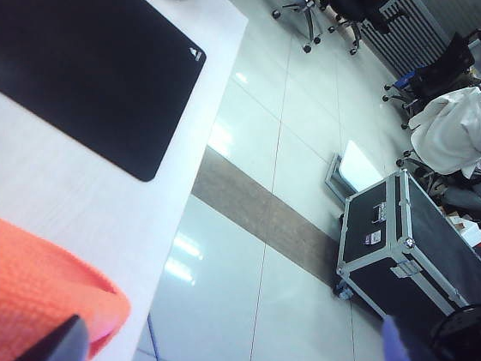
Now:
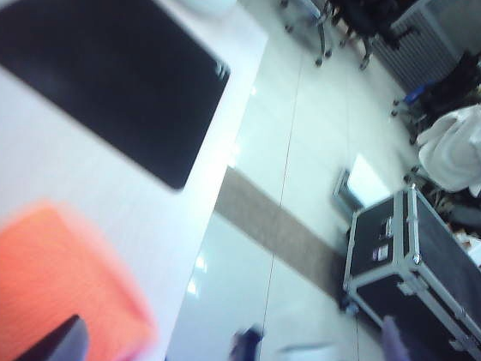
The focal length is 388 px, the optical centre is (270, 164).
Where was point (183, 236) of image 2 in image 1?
[155, 226]
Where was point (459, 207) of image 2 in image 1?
[452, 190]
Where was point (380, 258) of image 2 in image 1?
[373, 242]
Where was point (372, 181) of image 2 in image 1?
[365, 166]
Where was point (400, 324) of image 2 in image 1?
[395, 307]
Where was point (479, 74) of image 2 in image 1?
[470, 56]
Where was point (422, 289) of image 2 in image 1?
[415, 271]
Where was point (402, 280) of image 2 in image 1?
[395, 264]
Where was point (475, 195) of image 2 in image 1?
[468, 177]
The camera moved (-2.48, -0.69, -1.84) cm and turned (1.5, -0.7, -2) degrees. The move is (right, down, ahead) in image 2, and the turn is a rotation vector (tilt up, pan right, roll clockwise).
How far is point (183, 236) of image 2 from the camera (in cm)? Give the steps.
Same point in image 1: (155, 226)
Lens distortion: small
Without the rotation = (155, 226) rotated by (-1.5, 0.7, 2) degrees = (157, 232)
Shift in x = 157 - 183 = -26 px
Pixels from centre = 157 - 270 = -113 px
Depth = (focal length * move right - pixels from centre * move ahead) / shift = (388 * (-2.48) - (-113) * (-1.84)) / (-26) = (-962.24 - 207.92) / (-26) = -1170.16 / (-26) = 45.0 cm
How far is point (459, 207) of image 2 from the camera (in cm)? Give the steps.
Same point in image 1: (452, 190)
Lens distortion: small
Without the rotation = (452, 190) rotated by (-1.5, 0.7, 2) degrees = (457, 207)
Shift in x = 457 - 459 = -2 px, too small to triangulate
Depth ≈ 337.7 cm
